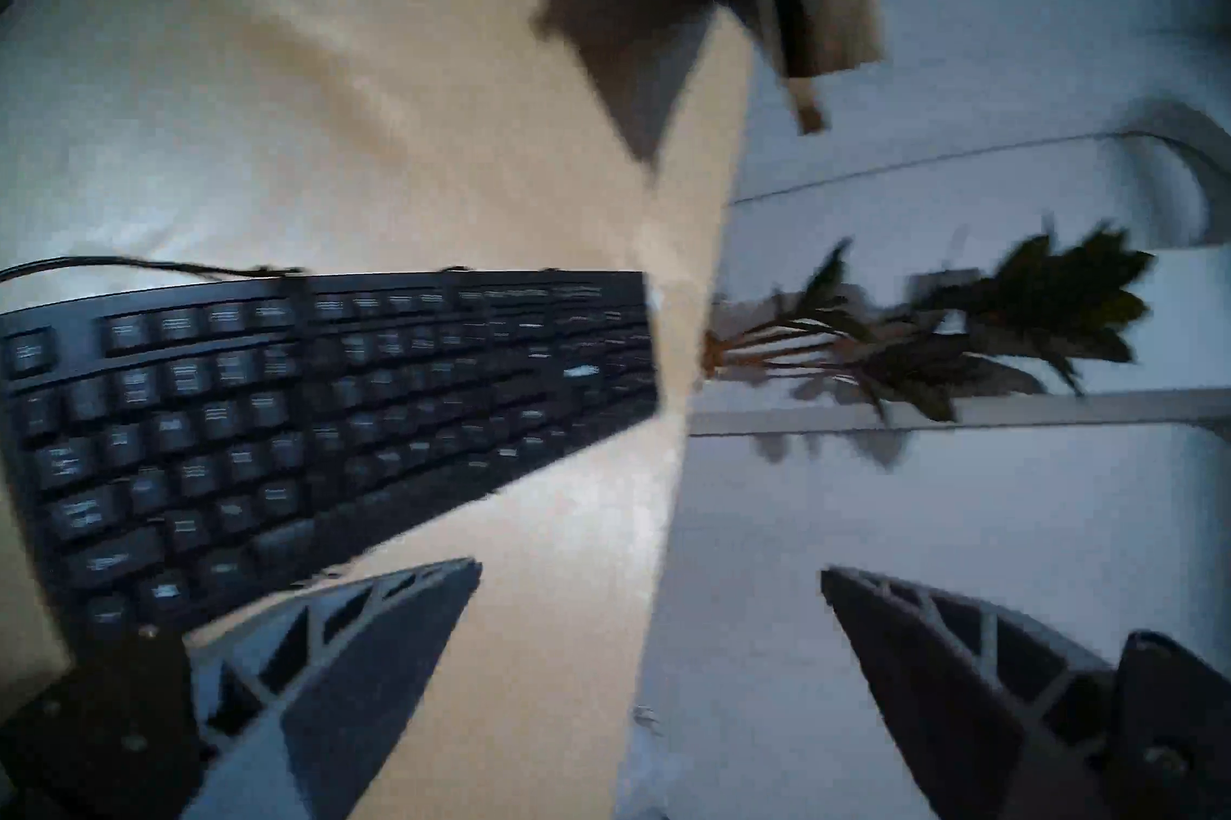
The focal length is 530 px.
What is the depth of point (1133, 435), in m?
1.38
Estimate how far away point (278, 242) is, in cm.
23.4
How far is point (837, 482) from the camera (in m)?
1.79
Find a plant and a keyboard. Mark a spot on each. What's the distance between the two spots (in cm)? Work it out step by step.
Plant: pixel (1052, 305), depth ≈ 125.6 cm
Keyboard: pixel (208, 443), depth ≈ 19.7 cm
Difference in the image plane ≈ 126.7 cm
Depth difference = 125.6 - 19.7 = 105.9 cm
Total distance = √(difference in the image plane² + depth difference²) = √(126.7² + 105.9²) = 165.1 cm
